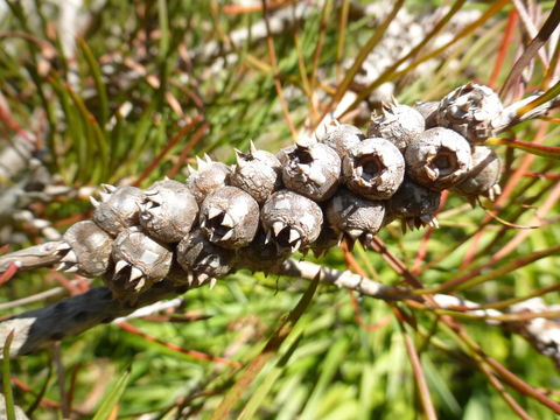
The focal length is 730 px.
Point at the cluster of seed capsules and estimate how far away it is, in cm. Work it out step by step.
Pixel: (288, 196)
Edges: (61, 266), (498, 116)
Size in the image = √((498 − 61)² + (266 − 116)²) = 462 px
Actual size ≈ 5.3 cm
Depth = focal length × actual size / size in the image = 730 × 5.3 / 462 = 8.4 cm
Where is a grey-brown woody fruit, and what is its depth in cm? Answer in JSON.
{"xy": [137, 263], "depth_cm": 8.2}
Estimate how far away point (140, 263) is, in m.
0.082
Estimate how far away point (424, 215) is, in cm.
8.3
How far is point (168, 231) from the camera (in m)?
0.083
